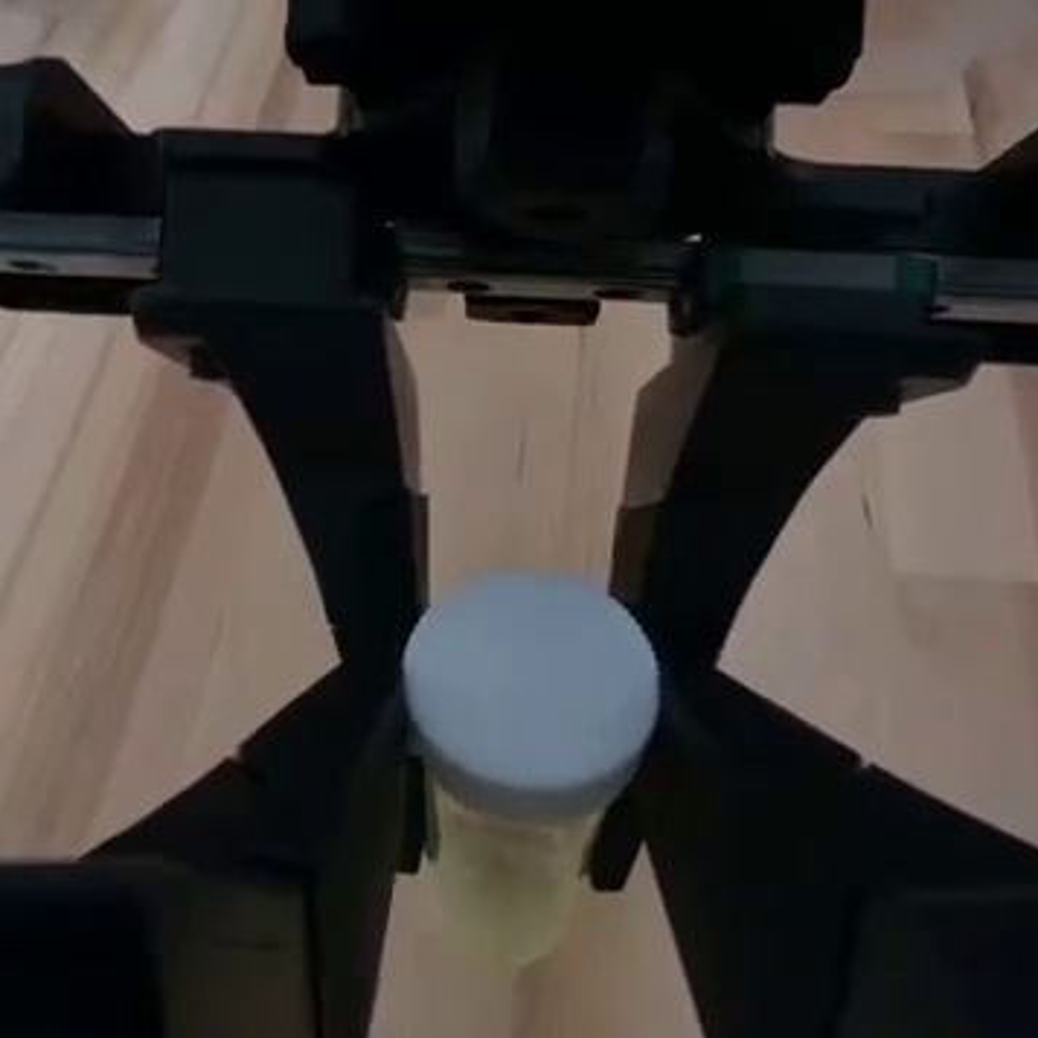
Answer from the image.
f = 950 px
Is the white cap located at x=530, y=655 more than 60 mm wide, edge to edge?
no
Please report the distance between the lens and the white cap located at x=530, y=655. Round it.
10 cm, roughly.
